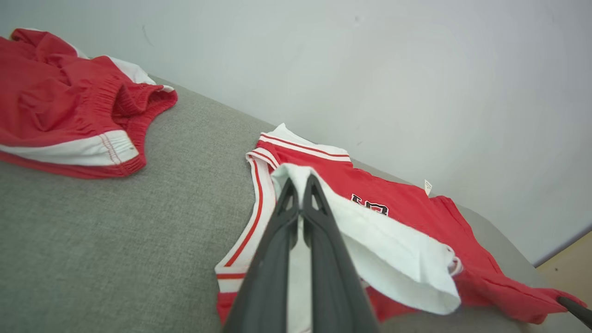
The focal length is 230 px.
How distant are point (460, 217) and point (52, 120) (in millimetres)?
589

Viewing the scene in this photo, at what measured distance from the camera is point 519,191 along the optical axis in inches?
30.17

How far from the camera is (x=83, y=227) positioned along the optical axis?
139 millimetres

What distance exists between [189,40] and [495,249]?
30.85 inches

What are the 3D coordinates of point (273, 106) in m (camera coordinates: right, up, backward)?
(-0.060, 0.176, -0.560)

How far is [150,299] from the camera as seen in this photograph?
0.13 m

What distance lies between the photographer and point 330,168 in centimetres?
34.0

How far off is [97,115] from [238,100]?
1.315 ft

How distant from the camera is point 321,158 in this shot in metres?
0.34

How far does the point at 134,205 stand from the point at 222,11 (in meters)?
0.46

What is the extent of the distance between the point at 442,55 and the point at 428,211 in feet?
1.29

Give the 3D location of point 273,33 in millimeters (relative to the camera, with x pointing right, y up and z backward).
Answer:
(-52, 309, -476)

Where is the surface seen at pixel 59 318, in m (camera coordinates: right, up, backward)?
(-0.124, -0.075, -0.105)

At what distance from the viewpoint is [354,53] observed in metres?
0.51

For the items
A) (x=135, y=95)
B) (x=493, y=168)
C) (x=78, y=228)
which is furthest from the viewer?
(x=493, y=168)

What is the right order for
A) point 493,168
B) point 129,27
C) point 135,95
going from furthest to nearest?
point 493,168 > point 129,27 > point 135,95

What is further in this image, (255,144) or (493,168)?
(493,168)

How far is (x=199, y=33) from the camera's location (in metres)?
0.47

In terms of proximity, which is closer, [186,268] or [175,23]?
[186,268]

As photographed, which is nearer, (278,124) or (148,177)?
(148,177)

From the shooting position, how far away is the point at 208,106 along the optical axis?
0.36 m

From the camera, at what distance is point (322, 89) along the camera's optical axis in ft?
1.80

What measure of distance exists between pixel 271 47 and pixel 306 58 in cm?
8.1
